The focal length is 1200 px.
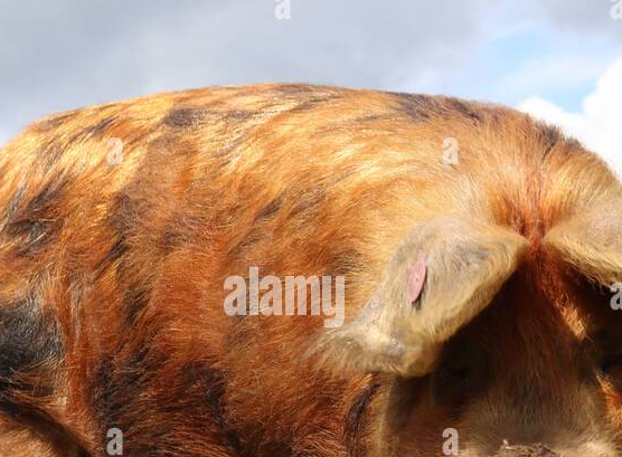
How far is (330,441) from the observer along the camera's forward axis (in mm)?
3561

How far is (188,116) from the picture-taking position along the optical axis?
4.47 m

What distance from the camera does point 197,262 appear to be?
4002 mm

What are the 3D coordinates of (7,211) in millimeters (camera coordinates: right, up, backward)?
(-1156, 64, -4575)

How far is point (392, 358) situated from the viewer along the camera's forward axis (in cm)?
293

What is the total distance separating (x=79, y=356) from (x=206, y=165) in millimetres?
809

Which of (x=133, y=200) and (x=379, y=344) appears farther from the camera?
(x=133, y=200)

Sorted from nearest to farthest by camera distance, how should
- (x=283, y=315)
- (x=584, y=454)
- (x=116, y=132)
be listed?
(x=584, y=454)
(x=283, y=315)
(x=116, y=132)

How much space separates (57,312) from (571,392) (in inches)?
80.3

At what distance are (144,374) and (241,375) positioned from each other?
1.43ft

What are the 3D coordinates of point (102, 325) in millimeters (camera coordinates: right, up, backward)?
(-727, -338, -4159)

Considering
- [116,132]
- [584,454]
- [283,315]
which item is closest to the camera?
[584,454]

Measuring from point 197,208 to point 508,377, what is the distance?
1.49m

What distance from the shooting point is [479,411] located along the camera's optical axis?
3.01 meters

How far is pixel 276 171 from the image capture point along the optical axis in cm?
400

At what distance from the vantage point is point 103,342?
415cm

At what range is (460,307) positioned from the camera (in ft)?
9.16

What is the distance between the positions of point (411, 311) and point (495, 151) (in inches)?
34.2

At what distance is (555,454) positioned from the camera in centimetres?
279

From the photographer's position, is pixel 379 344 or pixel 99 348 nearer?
pixel 379 344

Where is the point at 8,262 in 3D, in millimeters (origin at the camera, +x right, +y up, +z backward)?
(-1119, -123, -4428)

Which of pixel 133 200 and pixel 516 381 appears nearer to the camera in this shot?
pixel 516 381

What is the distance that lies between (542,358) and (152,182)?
176cm
